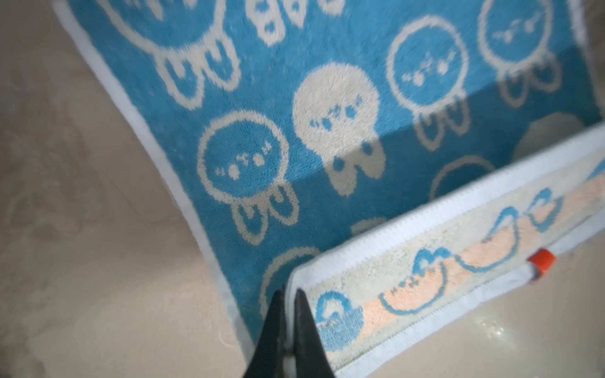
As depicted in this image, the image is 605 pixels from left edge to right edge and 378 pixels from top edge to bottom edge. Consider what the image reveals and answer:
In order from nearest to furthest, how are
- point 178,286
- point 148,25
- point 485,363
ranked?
1. point 148,25
2. point 178,286
3. point 485,363

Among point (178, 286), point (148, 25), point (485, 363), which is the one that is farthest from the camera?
point (485, 363)

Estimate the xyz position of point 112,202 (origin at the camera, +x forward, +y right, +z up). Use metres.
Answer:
(0.118, -0.099, -0.010)

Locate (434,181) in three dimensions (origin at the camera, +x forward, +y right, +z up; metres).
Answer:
(0.128, 0.087, 0.000)

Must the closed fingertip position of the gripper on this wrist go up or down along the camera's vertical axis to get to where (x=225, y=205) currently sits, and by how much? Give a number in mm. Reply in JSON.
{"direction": "up", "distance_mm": 39}

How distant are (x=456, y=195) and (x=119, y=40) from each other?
0.184m

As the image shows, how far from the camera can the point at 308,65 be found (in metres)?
0.114

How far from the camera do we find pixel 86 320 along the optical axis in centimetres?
12.5

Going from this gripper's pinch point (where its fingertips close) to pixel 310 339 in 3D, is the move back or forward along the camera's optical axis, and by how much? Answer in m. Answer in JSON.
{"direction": "back", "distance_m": 0.028}

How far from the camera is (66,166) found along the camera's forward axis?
0.372 ft

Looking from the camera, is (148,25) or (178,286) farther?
(178,286)

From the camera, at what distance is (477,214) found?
4.68 inches

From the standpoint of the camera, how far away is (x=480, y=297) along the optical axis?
154 mm

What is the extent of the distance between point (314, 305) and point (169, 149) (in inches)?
4.37

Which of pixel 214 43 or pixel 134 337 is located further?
pixel 134 337

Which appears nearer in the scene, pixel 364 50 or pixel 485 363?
pixel 364 50

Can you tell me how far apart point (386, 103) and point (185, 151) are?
0.380 feet

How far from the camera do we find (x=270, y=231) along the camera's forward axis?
0.409 feet

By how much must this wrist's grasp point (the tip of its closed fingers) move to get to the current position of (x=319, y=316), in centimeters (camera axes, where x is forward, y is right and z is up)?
(2.8, 1.7, -2.1)

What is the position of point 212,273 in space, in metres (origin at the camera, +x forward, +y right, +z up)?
(0.128, -0.048, -0.051)

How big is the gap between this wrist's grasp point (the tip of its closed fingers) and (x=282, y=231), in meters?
0.039

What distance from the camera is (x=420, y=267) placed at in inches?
5.23

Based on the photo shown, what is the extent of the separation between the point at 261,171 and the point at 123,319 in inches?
4.67

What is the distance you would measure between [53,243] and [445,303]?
0.249 m

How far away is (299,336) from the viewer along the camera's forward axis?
2.65 inches

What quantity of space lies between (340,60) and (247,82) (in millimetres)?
52

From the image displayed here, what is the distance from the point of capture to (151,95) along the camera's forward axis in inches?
4.38
